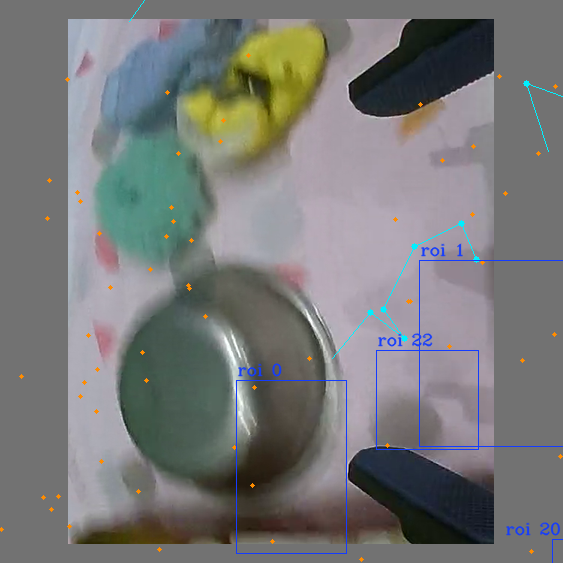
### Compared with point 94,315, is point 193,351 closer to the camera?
Yes

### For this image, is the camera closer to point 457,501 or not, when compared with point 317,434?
Yes

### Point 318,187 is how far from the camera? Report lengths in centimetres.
22.1 cm

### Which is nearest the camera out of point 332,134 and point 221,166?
Point 332,134

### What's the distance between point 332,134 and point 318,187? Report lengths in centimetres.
2.7 cm

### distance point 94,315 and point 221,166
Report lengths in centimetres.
13.9 cm

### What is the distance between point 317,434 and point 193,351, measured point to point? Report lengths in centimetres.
6.9 cm

